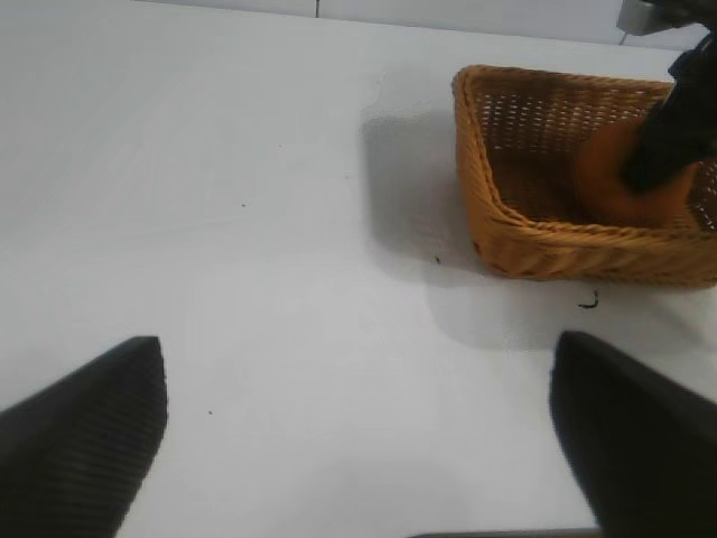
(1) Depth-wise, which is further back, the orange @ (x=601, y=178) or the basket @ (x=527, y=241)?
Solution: The orange
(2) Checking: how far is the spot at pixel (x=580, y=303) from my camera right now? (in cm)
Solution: About 47.0 cm
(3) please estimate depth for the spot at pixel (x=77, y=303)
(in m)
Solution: About 0.415 m
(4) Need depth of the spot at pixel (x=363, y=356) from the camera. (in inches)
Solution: About 16.5 in
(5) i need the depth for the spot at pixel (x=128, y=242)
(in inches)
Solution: About 17.7 in
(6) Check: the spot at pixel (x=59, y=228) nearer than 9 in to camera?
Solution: Nope
